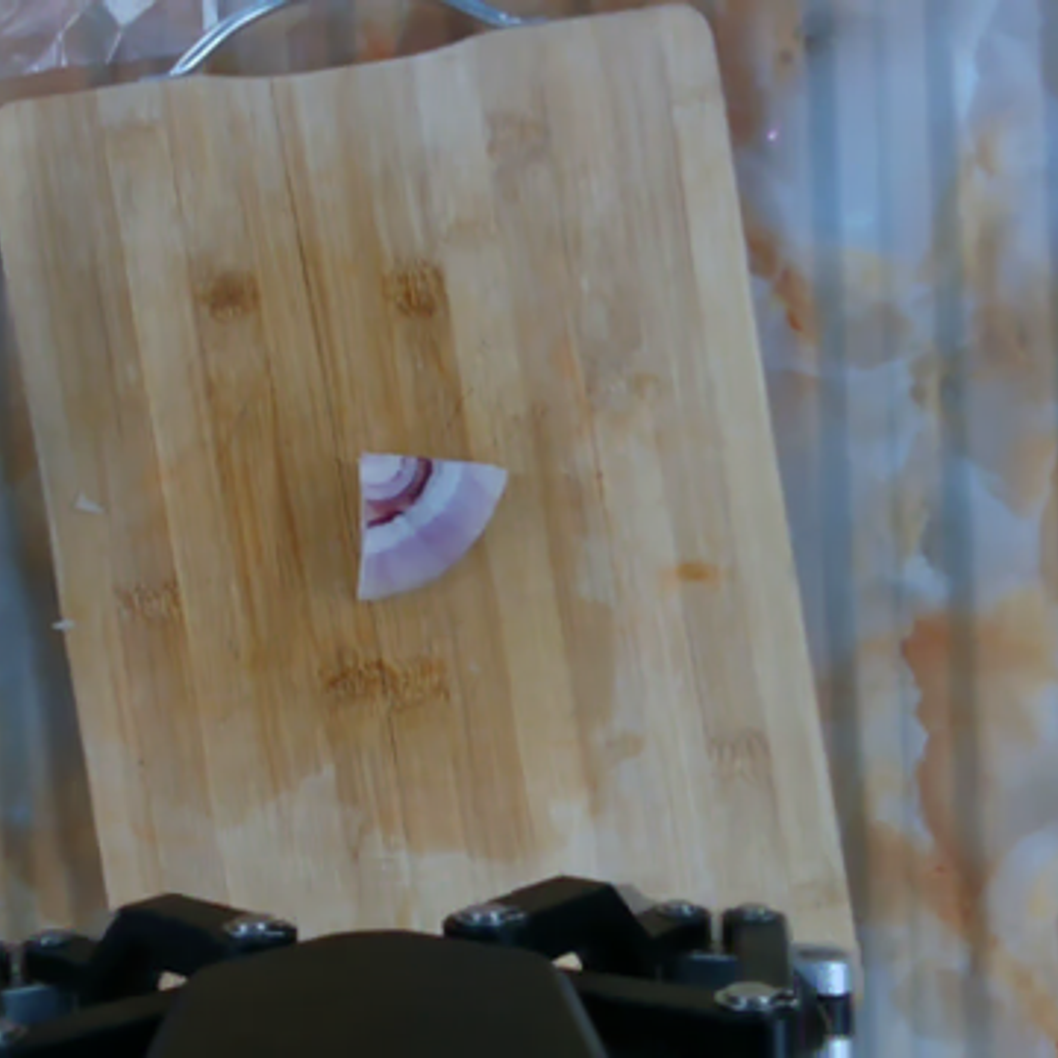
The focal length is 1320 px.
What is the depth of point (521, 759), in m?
0.432
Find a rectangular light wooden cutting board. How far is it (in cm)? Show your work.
Position in the image: (392, 254)
Edges: (60, 581), (774, 468)
Apparent span = √((774 − 60)² + (581 − 468)²) = 723 px
True span ≈ 23.5 cm
Distance = focal length × true span ÷ apparent span = 1320 × 23.5 ÷ 723 = 42.9 cm
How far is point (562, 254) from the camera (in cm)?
42.9
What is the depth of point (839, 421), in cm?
45.0
